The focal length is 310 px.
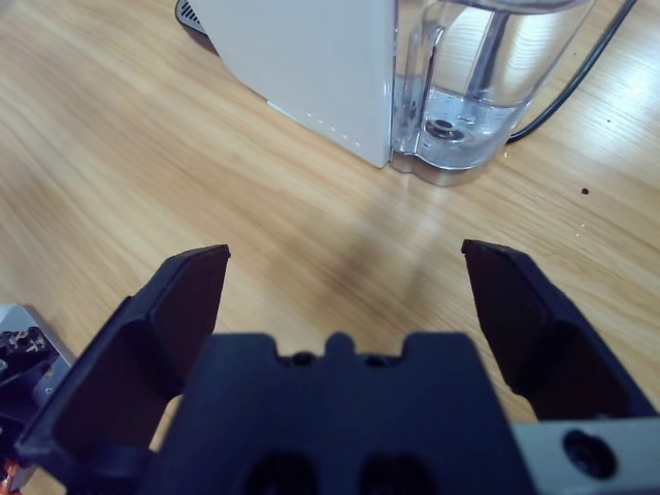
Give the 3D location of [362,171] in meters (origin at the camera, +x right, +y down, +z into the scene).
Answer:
(0.019, -0.073, 0.247)

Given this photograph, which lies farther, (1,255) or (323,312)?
(1,255)

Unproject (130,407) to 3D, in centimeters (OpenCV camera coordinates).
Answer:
(-5.0, 3.5, 7.2)

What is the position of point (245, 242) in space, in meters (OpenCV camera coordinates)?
(-0.075, -0.016, 0.247)

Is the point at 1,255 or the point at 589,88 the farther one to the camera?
the point at 1,255

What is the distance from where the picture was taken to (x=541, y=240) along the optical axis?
216 millimetres

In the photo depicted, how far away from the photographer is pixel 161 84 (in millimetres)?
298

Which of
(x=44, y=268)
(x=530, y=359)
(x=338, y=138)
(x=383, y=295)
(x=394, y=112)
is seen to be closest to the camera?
(x=530, y=359)

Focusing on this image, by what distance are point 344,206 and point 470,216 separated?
0.310 feet

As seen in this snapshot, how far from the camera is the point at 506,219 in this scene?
0.222 metres

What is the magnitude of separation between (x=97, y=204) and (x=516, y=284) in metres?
0.334

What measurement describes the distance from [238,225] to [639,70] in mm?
347

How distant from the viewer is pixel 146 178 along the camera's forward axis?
27.4 cm

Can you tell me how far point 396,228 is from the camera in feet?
0.763

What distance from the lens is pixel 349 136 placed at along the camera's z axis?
0.230m

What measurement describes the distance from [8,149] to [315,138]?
0.336 metres

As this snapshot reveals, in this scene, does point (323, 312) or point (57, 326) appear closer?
point (323, 312)

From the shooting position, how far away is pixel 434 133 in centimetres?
18.7

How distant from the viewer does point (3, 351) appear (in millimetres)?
212

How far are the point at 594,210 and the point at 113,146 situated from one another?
16.09 inches

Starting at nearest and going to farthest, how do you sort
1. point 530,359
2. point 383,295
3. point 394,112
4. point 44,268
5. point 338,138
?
point 530,359 → point 394,112 → point 383,295 → point 338,138 → point 44,268

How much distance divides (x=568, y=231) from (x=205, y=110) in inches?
12.43

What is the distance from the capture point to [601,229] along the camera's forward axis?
0.212 metres
